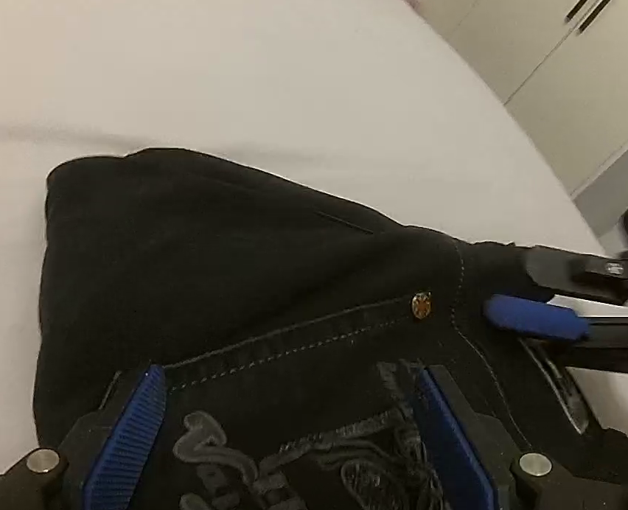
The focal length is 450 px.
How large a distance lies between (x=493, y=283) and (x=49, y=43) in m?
0.266

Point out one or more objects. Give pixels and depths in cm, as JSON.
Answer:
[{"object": "white bed", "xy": [7, 38], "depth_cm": 18.9}]

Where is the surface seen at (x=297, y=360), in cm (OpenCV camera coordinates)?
(-0.5, 3.4, 14.5)

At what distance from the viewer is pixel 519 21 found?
1502 millimetres

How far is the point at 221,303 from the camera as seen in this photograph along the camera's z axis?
0.143m

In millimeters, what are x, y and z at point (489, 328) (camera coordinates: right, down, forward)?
(80, 33, 197)

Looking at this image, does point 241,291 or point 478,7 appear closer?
point 241,291

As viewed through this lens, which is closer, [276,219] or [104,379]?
[104,379]

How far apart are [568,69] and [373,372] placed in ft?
5.447

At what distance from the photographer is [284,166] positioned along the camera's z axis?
0.786 feet

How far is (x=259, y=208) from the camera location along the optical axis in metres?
0.172

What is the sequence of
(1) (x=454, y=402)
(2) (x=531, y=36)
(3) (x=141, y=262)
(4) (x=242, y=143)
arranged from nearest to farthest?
1. (1) (x=454, y=402)
2. (3) (x=141, y=262)
3. (4) (x=242, y=143)
4. (2) (x=531, y=36)

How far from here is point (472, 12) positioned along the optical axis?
1.666m

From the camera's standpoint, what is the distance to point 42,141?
0.165 meters

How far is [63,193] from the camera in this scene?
5.72 inches

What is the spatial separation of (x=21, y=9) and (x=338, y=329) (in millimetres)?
265

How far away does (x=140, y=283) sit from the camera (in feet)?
0.450

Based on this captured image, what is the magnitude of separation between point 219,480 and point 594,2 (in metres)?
1.823
